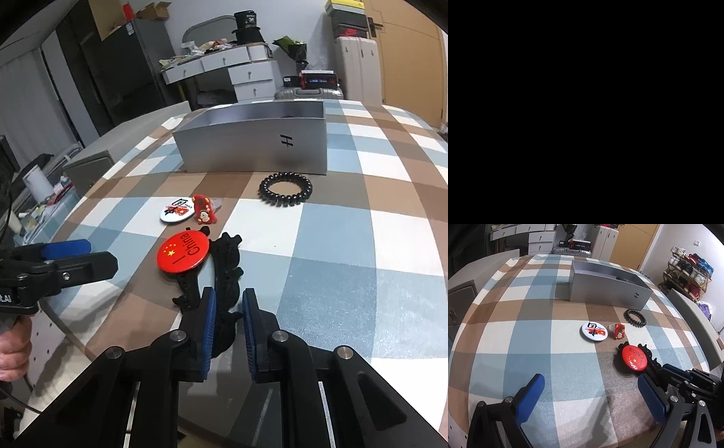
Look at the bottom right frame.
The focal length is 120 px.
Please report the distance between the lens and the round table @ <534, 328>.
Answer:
17.0 centimetres
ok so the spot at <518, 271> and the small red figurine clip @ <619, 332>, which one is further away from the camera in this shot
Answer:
The spot at <518, 271>
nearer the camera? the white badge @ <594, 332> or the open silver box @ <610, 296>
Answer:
The white badge
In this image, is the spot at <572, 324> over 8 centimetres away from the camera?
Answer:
Yep
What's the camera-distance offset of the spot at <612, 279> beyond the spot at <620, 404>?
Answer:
7.3 centimetres
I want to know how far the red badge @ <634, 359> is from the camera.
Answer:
14.7 centimetres
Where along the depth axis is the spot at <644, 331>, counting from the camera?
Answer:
22.2 centimetres
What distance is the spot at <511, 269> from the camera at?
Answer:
30.7 centimetres
